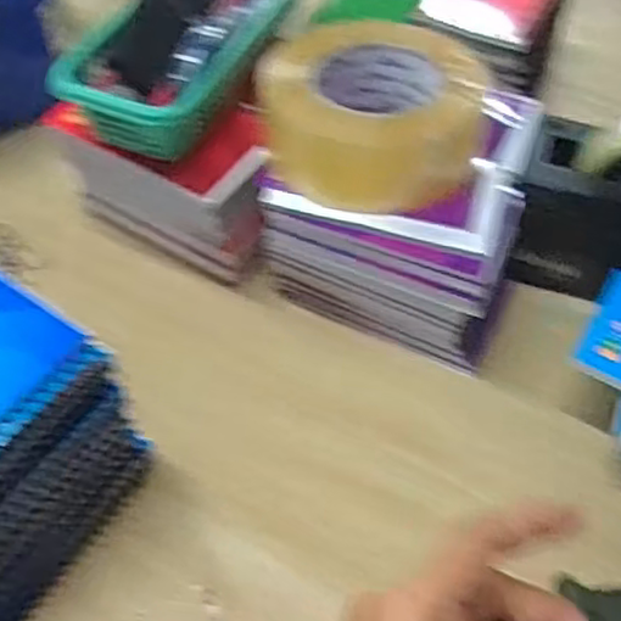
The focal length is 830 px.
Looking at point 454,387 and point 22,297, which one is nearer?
point 22,297

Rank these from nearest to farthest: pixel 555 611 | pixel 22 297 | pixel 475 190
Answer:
pixel 555 611 < pixel 22 297 < pixel 475 190

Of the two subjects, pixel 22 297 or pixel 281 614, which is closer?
pixel 22 297

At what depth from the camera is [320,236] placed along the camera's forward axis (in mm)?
499

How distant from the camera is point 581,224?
52.9 centimetres

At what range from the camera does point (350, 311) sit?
53.9 centimetres

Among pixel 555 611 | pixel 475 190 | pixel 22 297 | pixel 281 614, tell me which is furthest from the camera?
pixel 475 190

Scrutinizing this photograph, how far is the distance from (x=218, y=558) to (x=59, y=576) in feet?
0.27

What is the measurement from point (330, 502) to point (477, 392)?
119 mm

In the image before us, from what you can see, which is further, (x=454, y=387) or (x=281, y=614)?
(x=454, y=387)

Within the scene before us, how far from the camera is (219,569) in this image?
0.45 metres

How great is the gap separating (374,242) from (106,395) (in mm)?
176

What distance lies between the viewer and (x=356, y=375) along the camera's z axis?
1.828 ft

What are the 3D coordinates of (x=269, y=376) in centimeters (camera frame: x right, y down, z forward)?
(-2.7, 4.4, 55.6)

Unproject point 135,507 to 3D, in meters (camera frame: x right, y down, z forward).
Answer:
(-0.097, 0.109, 0.468)

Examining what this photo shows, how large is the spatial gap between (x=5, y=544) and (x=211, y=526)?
119mm

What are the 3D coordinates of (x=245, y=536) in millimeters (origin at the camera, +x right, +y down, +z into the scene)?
(-36, 125, 467)

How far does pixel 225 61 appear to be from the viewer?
1.607 feet

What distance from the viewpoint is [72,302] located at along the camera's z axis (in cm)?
58.1

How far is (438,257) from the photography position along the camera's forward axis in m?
0.47

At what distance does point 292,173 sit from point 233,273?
11.0 cm

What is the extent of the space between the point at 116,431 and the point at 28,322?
0.08 meters

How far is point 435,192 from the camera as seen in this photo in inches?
18.97
